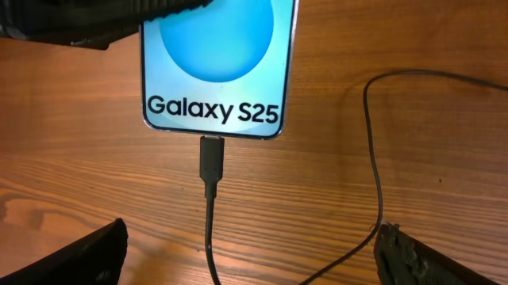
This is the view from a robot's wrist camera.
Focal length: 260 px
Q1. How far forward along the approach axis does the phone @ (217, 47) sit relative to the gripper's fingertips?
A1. About 2.1 inches, forward only.

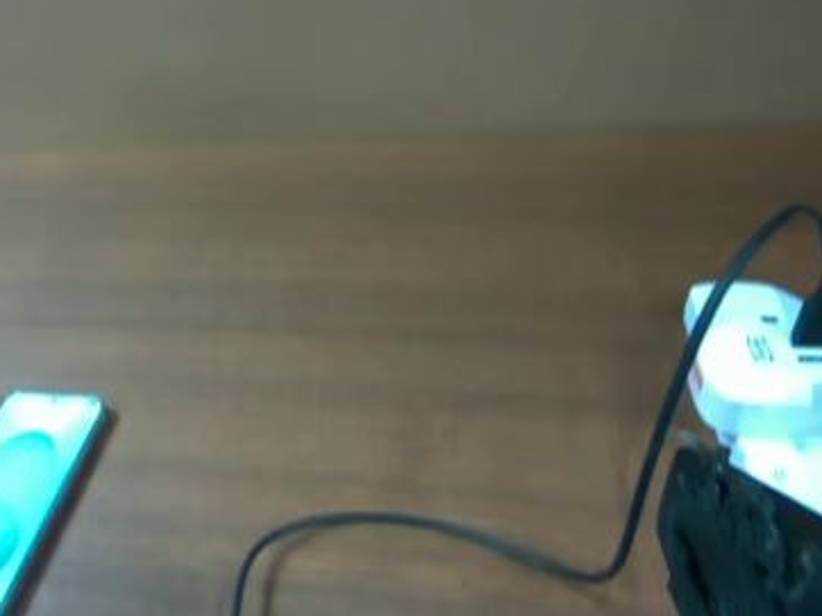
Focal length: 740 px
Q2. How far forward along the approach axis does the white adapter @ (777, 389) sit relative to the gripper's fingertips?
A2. About 7.5 inches, forward only.

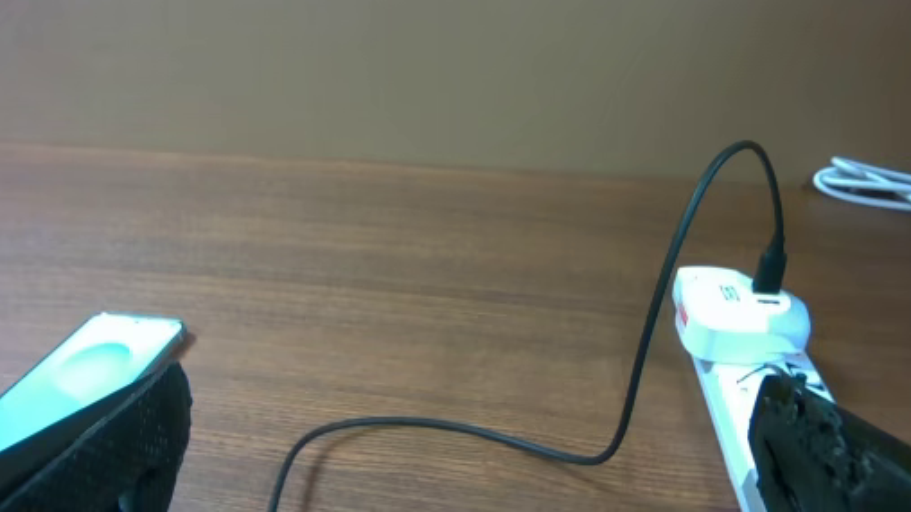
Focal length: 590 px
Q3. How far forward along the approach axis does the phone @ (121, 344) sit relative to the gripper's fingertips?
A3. About 8.5 inches, forward only.

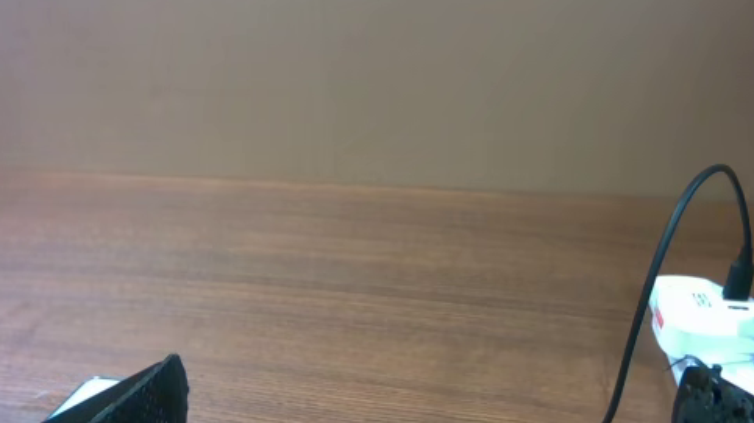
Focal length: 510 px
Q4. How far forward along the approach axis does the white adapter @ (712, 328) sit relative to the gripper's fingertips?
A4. About 7.2 inches, forward only.

